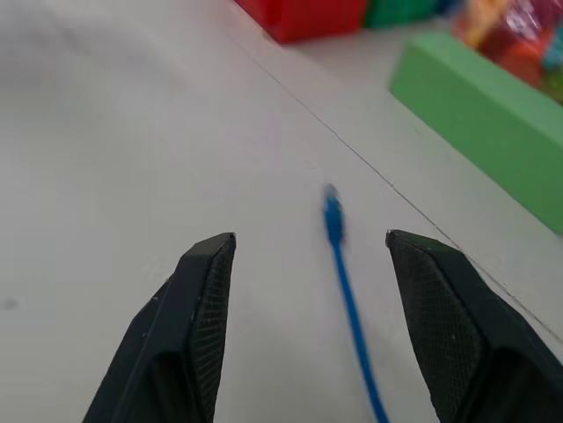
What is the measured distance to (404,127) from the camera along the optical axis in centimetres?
30.0

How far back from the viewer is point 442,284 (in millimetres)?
69

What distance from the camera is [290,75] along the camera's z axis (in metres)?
0.31

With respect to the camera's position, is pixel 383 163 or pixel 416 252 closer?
pixel 416 252

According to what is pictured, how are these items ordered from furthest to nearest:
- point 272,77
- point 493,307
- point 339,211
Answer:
1. point 272,77
2. point 339,211
3. point 493,307

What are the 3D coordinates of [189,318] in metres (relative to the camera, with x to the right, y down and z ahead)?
(-0.016, 0.019, 0.063)

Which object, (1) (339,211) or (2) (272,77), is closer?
(1) (339,211)

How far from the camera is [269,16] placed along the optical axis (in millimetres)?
339

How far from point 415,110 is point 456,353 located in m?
0.28

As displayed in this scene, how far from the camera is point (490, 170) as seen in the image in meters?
0.27

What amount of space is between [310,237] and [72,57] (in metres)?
0.23

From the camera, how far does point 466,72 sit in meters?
0.27

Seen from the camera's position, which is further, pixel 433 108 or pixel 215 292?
pixel 433 108

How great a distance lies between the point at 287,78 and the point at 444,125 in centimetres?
14.1

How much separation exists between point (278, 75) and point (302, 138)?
8.2 centimetres

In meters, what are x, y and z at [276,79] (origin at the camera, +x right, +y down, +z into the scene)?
(0.000, -0.116, 0.305)

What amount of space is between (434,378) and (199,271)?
5.5 centimetres

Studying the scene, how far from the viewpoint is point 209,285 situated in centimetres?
7.1

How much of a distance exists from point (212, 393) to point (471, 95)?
0.932ft

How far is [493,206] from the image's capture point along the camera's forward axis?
0.26 meters

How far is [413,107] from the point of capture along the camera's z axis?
1.011 feet

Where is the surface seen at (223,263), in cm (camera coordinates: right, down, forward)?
(-1.3, 1.3, 8.3)

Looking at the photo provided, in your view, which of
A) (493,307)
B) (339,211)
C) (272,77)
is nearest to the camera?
(493,307)
